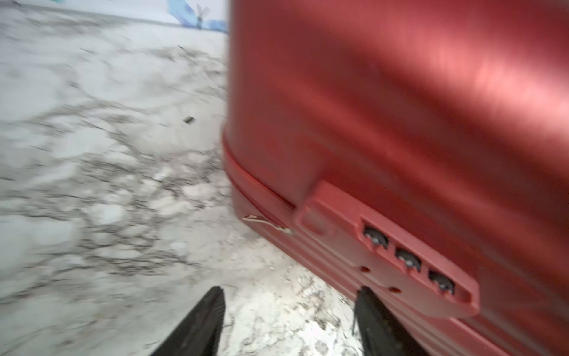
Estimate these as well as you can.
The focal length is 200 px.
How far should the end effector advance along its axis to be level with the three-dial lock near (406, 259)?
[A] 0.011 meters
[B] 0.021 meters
B
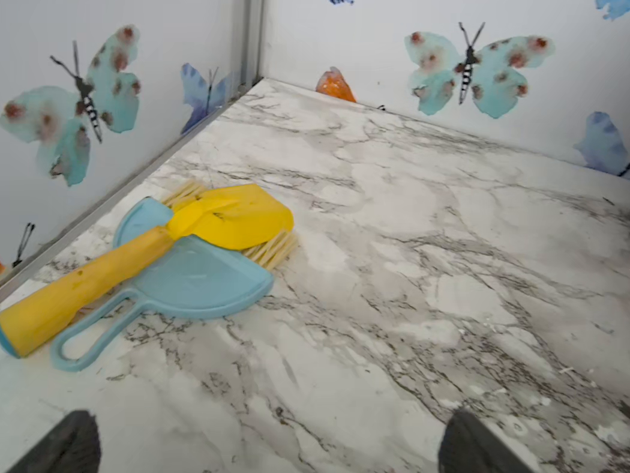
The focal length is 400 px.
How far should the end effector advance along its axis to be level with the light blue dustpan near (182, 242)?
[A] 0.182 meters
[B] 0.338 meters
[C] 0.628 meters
A
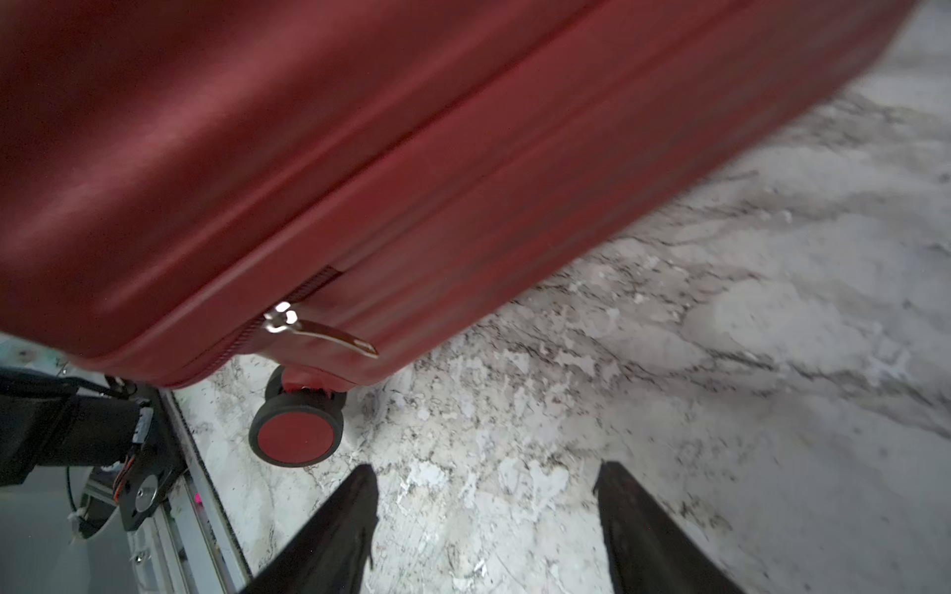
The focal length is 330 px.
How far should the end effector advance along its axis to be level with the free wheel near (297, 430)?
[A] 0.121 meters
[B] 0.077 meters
B
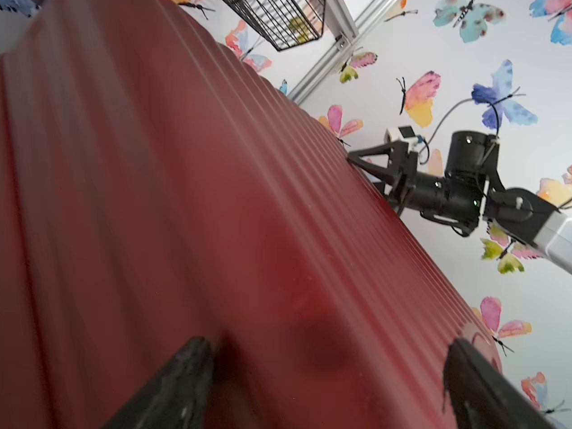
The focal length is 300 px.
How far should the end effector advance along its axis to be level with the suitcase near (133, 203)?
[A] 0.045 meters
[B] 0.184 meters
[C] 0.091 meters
A
